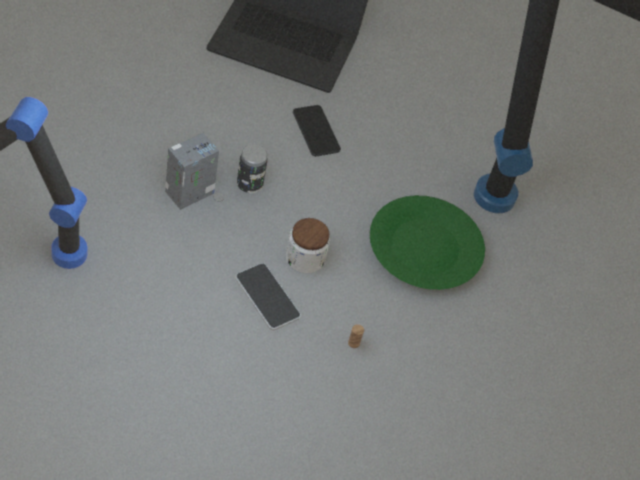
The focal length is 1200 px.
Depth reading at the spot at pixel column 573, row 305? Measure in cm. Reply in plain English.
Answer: The camera is 267 cm from the spot at pixel column 573, row 305.
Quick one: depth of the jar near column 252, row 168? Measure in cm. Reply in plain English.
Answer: 265 cm or so.
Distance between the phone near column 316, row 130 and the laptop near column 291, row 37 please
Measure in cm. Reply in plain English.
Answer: That's roughly 31 cm.
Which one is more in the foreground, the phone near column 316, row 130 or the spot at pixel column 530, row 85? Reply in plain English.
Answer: Going with the spot at pixel column 530, row 85.
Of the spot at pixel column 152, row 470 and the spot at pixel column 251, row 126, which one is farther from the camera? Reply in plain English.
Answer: The spot at pixel column 251, row 126 is more distant.
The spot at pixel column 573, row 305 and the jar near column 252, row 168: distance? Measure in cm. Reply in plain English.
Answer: Close to 78 cm.
